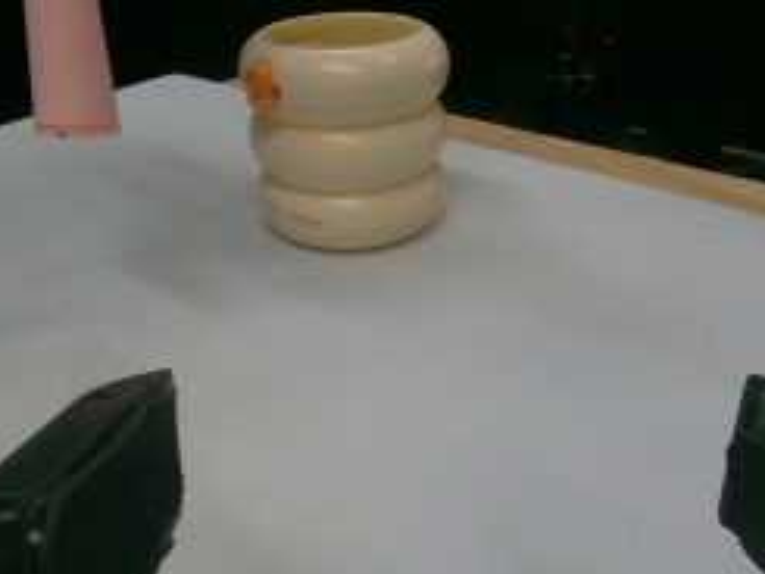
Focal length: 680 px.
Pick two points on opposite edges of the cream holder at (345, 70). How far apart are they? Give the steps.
True span: about 9.6 cm
Edge pixels: (251, 131), (444, 131)
Apparent span = 444 - 251 = 193 px
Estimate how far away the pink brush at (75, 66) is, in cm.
22.7
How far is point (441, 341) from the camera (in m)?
0.292
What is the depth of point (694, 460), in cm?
23.3
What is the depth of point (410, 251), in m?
0.355
